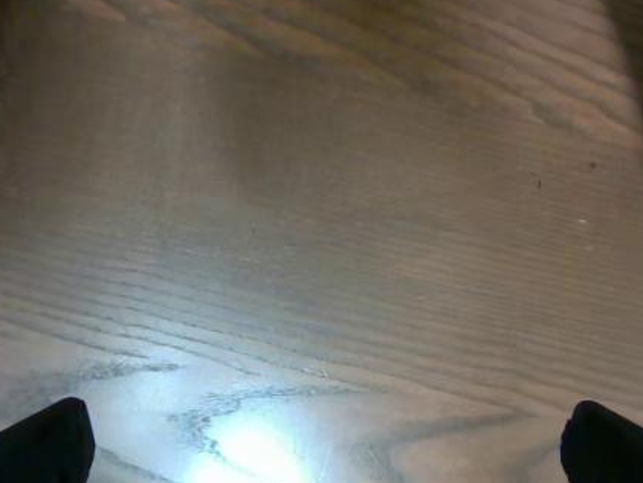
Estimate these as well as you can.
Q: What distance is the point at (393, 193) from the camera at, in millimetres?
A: 296 mm.
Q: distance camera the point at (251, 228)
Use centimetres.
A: 28.4 cm.
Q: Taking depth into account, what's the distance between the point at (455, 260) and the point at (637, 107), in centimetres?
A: 15.7 cm.
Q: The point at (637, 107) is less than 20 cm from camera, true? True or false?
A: False.
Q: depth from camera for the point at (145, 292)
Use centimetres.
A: 27.6 cm.
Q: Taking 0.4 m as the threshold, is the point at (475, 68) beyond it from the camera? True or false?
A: False.
